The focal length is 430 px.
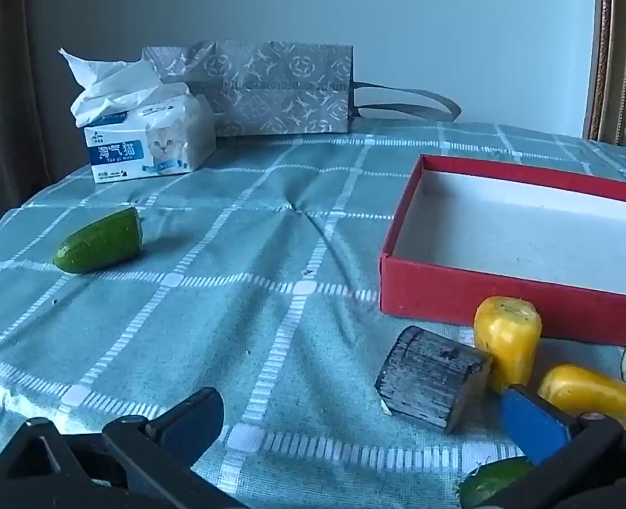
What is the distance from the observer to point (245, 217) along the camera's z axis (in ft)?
1.100

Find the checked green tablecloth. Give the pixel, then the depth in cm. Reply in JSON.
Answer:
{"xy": [253, 277], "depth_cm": 25.5}

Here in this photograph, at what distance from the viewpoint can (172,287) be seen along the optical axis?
0.260 meters

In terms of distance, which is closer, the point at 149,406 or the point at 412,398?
the point at 412,398

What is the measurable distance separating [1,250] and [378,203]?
1.150 feet

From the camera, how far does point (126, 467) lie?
0.247 feet

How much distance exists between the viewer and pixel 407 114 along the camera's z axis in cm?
67.1

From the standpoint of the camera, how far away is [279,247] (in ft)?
0.948

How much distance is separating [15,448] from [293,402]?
11.8 cm

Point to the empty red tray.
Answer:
[484, 292]

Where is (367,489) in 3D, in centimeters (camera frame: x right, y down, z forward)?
(1.7, 8.1, 13.4)

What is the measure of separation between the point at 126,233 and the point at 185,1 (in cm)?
69.8

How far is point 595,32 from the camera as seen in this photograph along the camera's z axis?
0.558 meters

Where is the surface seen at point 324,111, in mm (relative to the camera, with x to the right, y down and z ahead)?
(12, -181, 527)

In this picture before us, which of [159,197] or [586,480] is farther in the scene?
[159,197]

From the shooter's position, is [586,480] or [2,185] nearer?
[586,480]

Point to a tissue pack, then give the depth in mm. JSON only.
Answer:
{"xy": [149, 139], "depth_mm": 429}

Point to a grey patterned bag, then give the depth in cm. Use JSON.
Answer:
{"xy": [276, 87], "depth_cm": 52.9}

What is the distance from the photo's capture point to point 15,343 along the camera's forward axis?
0.213 m

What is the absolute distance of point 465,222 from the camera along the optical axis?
0.309 metres

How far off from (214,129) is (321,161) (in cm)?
15.5
